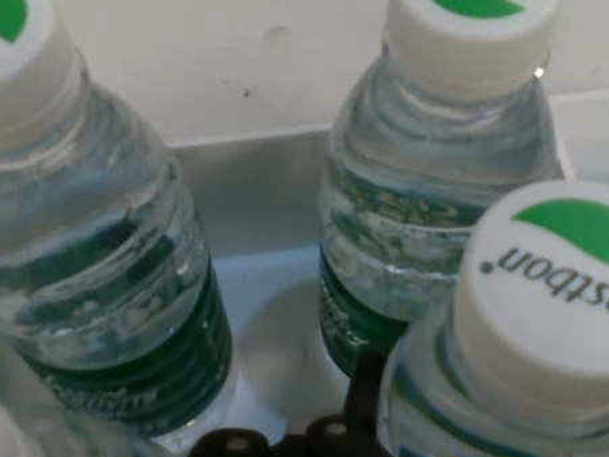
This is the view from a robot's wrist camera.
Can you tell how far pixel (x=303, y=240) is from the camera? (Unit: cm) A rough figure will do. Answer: 34 cm
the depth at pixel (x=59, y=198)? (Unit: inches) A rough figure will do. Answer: 7 in
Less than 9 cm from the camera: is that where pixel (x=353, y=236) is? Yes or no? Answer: no
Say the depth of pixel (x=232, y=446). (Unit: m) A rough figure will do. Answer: 0.13 m
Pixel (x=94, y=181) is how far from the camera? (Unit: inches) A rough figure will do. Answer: 7 in
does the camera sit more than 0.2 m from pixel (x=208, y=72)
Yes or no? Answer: yes
